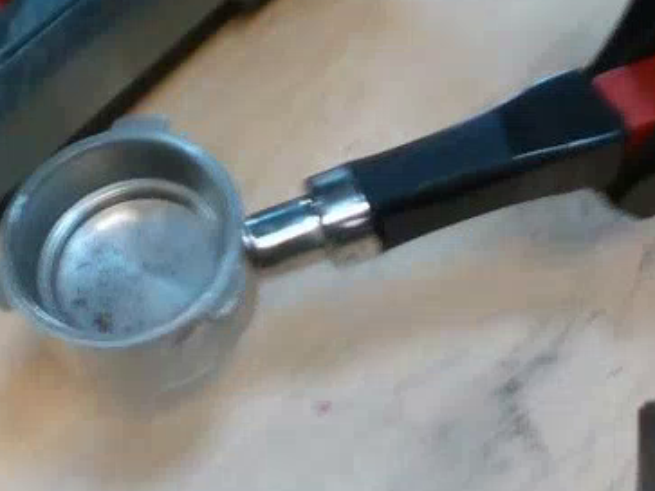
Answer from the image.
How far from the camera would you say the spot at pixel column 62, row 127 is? 35.5 centimeters
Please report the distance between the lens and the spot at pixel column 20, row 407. 33.1 centimeters
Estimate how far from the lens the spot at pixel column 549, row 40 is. 43.5 centimeters
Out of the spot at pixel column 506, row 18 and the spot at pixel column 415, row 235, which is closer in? the spot at pixel column 415, row 235
